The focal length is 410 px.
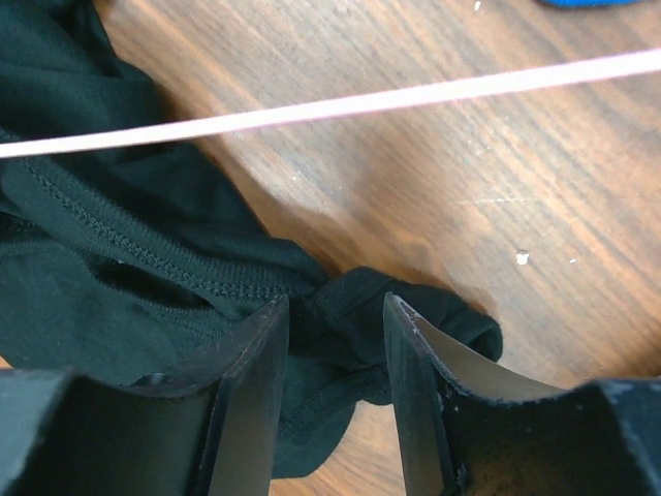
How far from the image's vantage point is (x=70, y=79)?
0.471 ft

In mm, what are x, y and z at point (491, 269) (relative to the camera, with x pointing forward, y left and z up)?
(182, -68, -7)

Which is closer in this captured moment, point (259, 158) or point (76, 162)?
point (76, 162)

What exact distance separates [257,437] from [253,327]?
27 millimetres

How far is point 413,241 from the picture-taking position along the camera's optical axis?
18.4 cm

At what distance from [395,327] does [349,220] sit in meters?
0.08

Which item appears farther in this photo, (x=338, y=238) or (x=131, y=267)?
(x=338, y=238)

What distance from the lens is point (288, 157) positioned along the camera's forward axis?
0.601ft

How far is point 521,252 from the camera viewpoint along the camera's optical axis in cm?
17.8

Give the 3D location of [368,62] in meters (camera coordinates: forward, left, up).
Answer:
(0.167, -0.012, 0.079)

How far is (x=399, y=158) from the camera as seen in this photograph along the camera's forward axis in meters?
0.17

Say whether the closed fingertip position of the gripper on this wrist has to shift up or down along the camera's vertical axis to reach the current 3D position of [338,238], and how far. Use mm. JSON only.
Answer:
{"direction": "up", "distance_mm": 25}

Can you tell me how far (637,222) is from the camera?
0.547ft

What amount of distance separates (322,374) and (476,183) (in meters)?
0.10

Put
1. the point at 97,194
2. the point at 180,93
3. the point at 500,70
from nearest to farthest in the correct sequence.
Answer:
the point at 97,194
the point at 500,70
the point at 180,93

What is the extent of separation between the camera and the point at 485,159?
17.0 cm

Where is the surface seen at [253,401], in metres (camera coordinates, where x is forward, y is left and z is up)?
(0.090, 0.019, -0.033)

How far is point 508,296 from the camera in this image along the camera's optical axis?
0.18m

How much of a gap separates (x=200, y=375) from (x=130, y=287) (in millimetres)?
108

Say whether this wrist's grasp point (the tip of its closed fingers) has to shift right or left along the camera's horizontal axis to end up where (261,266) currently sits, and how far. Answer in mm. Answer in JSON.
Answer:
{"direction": "left", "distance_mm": 28}

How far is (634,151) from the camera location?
16.0cm

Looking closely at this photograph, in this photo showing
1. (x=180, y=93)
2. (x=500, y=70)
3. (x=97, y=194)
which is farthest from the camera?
(x=180, y=93)

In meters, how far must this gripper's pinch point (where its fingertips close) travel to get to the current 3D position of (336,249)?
0.05

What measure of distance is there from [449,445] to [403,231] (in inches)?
5.01

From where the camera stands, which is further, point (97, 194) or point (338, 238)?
point (338, 238)

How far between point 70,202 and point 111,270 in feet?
0.12

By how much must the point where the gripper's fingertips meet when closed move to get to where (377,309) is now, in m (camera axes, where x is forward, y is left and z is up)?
(0.012, -0.017, -0.004)
